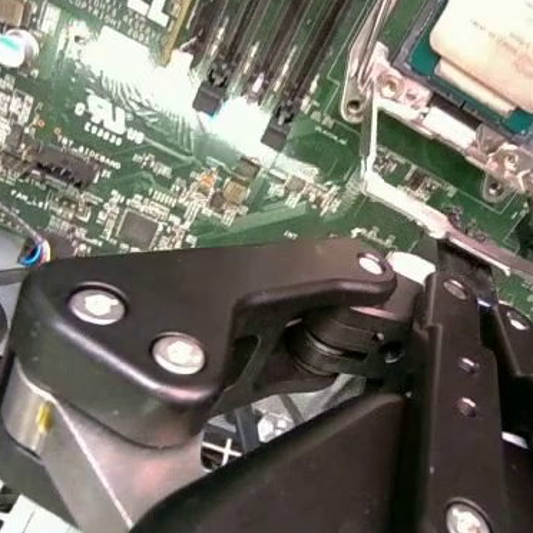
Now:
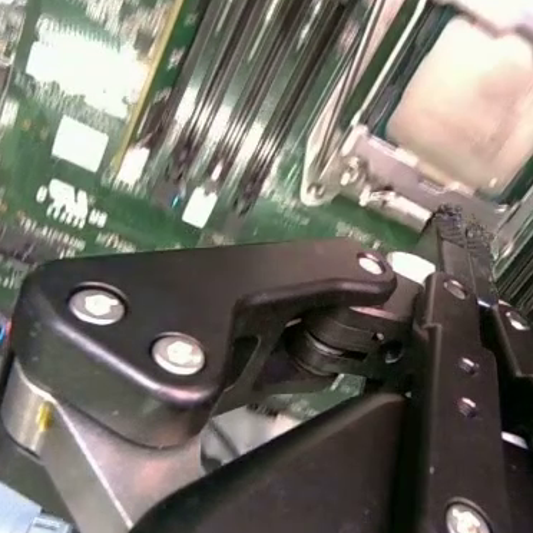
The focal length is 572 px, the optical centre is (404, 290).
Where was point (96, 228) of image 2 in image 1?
[134, 146]
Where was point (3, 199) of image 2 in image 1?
[41, 115]
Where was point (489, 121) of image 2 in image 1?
[532, 32]
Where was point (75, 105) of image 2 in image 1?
[117, 10]
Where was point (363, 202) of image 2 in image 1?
[402, 120]
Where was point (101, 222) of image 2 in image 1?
[138, 140]
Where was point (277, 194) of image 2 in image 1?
[316, 110]
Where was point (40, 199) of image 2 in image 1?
[79, 113]
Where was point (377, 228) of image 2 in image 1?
[414, 150]
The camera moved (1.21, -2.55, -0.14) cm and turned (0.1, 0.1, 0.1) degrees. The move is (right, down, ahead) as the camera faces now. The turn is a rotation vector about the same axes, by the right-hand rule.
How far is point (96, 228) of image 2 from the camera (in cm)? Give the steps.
In image 1: (134, 146)
Lens distortion: small
Corrected for the turn = (134, 146) rotated by (-0.1, -0.1, -0.1) degrees = (133, 147)
Shift in y = 147 - 228 = -81 px
Pixels from centre = 147 - 290 = -143 px
Depth = (focal length * move down - pixels from centre * move ahead) / shift = (572 * (-2.55) - (-143) * (-0.14)) / (-81) = (-1458.6 - 20.02) / (-81) = -1478.62 / (-81) = 18.3 cm
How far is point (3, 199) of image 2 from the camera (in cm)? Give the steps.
In image 1: (41, 115)
Lens distortion: too large to triangulate
Estimated depth ≈ 17.3 cm
